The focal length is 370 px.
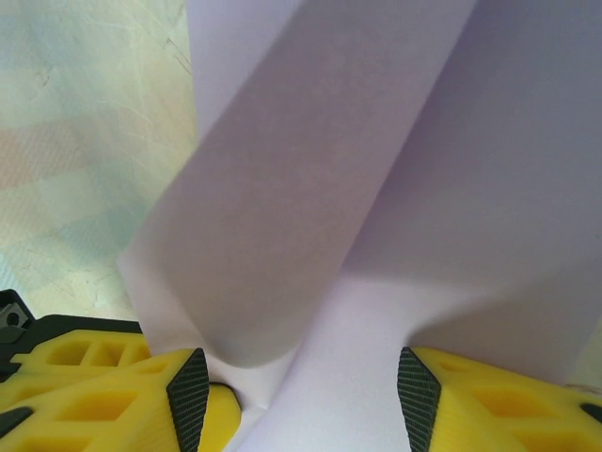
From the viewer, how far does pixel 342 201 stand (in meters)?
0.084

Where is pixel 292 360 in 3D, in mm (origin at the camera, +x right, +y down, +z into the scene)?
(-1, 42, 117)

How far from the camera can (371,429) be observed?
113 mm

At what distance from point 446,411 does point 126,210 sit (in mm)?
132

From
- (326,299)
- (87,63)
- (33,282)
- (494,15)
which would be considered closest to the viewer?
(494,15)

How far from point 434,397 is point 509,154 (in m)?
0.047

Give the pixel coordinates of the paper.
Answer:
[376,189]

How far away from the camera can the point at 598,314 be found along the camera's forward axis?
0.208ft

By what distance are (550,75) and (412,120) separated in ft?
0.071

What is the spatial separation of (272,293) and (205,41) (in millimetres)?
65

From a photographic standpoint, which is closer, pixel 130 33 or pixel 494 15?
pixel 494 15

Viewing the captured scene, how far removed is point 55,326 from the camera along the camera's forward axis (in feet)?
0.405

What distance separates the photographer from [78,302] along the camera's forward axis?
0.234 meters

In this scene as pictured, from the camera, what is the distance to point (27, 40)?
0.140 m

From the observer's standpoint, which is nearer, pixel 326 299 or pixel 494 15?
pixel 494 15

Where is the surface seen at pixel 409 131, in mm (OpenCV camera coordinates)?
(21, -18, 70)

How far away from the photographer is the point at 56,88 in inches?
5.61

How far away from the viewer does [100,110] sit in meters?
0.130
